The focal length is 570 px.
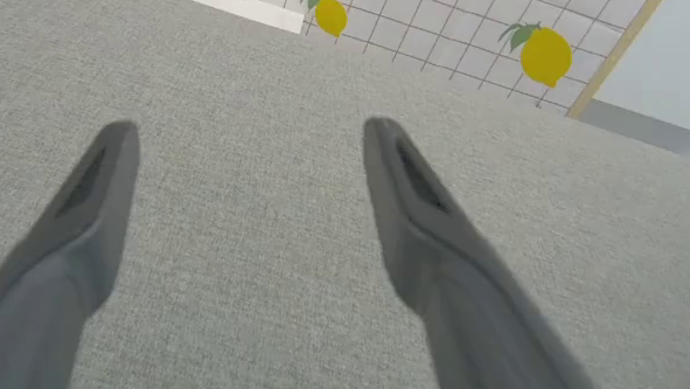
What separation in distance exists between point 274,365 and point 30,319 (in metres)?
0.144

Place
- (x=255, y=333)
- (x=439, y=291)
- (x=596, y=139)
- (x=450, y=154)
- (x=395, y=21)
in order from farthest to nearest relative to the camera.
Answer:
(x=395, y=21)
(x=596, y=139)
(x=450, y=154)
(x=255, y=333)
(x=439, y=291)

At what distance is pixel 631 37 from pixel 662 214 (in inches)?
24.70

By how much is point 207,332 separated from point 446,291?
5.50 inches

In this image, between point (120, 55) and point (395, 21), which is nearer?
point (120, 55)

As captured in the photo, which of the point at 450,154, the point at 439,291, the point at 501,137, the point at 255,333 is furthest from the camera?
the point at 501,137

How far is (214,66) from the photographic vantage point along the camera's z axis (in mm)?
316

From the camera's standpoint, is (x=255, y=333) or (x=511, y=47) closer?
(x=255, y=333)

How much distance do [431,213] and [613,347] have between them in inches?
8.44

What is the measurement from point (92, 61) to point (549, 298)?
9.73 inches

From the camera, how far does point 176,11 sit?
359 mm

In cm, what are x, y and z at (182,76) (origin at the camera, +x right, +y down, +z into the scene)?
(-8.7, -6.4, 29.5)

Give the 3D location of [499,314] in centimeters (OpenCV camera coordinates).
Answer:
(1.7, 1.3, 7.3)

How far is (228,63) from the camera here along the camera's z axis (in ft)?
1.064

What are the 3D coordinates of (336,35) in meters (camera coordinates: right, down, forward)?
(-0.009, -0.254, 0.894)

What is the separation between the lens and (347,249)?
0.816ft

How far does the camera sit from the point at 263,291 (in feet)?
0.721

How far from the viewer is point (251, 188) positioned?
0.254 m

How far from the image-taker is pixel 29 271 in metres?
0.069

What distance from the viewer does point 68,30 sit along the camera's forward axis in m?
0.293

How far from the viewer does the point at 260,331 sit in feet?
0.684

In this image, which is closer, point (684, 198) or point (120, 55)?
point (120, 55)

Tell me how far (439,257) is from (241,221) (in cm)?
16.6
